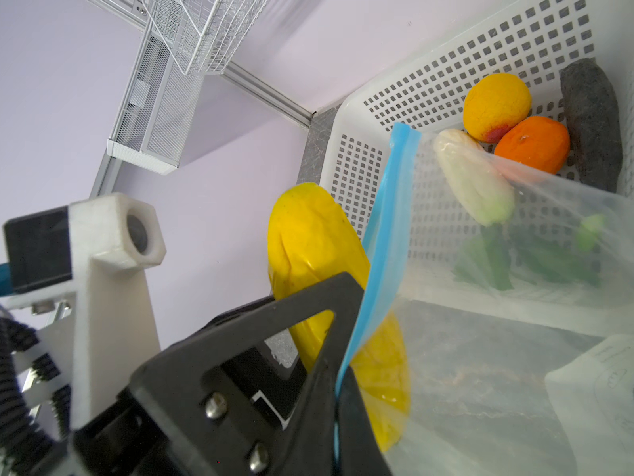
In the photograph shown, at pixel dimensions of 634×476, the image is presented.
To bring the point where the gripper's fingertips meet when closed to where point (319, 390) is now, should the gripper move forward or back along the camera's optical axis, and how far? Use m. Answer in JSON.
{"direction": "back", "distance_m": 0.017}

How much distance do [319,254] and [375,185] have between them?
354mm

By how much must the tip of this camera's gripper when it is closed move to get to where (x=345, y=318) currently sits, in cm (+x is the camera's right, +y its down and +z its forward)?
(0.6, -1.8, 0.8)

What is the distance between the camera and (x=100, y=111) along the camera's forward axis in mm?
560

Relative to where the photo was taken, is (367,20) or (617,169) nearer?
(617,169)

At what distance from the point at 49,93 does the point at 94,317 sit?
25.96 inches

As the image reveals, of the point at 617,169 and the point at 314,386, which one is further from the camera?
the point at 617,169

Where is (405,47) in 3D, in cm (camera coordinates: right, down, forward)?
(16.3, -32.6, 46.6)

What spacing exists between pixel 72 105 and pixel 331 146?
20.48 inches

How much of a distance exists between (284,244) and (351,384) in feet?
0.204

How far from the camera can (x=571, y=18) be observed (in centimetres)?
21.0

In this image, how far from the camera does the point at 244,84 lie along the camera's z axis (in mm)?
683

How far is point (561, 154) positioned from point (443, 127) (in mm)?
173

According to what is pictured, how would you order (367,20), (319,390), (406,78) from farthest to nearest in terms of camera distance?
(367,20) → (406,78) → (319,390)

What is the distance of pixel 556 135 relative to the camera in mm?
220

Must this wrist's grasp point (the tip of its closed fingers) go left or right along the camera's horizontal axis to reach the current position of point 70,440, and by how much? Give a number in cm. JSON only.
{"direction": "left", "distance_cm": 7.3}

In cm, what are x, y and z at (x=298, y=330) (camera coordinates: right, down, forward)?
(-0.7, 3.6, 11.3)

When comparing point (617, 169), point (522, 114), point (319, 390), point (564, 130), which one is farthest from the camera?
point (522, 114)

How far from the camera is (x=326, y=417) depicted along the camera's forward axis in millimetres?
70

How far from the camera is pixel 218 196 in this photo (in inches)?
27.09

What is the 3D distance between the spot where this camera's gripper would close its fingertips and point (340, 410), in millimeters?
23

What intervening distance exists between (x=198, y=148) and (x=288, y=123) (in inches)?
9.98

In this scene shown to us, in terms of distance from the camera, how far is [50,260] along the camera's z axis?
107 millimetres

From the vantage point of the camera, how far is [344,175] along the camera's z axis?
0.422 m

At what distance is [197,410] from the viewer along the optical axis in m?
0.082

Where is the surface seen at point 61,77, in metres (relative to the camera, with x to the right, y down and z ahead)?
(-0.483, -0.285, 0.531)

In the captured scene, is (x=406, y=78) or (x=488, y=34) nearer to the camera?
(x=488, y=34)
